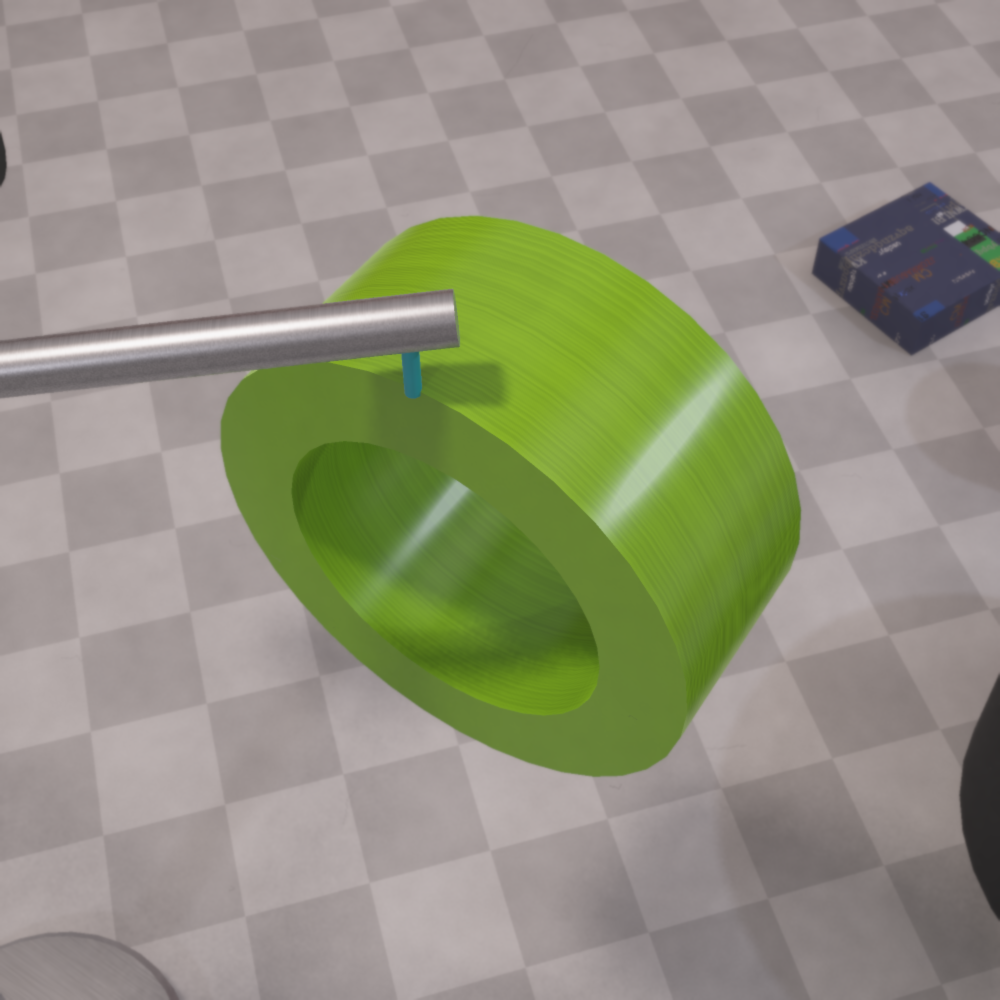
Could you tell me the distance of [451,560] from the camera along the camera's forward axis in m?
0.337

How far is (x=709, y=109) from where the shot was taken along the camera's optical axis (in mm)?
903

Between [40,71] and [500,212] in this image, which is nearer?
[500,212]

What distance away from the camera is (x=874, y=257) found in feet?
2.543

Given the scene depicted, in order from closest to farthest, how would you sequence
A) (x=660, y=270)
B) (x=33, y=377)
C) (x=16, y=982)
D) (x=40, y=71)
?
(x=33, y=377) < (x=16, y=982) < (x=660, y=270) < (x=40, y=71)

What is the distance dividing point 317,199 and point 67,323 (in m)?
0.166

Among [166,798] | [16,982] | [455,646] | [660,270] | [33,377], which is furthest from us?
[660,270]

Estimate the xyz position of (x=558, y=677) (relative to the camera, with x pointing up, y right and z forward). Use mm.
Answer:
(-39, 13, 312)

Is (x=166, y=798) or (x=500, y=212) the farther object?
(x=500, y=212)

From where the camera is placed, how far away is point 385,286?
0.896 ft

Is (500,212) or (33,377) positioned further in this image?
(500,212)

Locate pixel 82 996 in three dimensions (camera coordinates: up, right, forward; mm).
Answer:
(-188, -158, 540)

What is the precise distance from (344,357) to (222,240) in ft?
2.042

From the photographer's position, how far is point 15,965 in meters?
0.548

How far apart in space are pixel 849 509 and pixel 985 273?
16.8 centimetres

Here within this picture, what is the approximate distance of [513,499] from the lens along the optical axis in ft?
0.830

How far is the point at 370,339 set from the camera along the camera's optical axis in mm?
231

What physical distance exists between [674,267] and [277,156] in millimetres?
257

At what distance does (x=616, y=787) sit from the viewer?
1.996ft

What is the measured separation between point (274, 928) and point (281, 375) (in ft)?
1.187

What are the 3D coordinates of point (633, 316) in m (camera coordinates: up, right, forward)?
(0.034, 0.025, 0.263)

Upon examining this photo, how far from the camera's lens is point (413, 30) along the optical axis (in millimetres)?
959

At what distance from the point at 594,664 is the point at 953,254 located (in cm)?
54.8
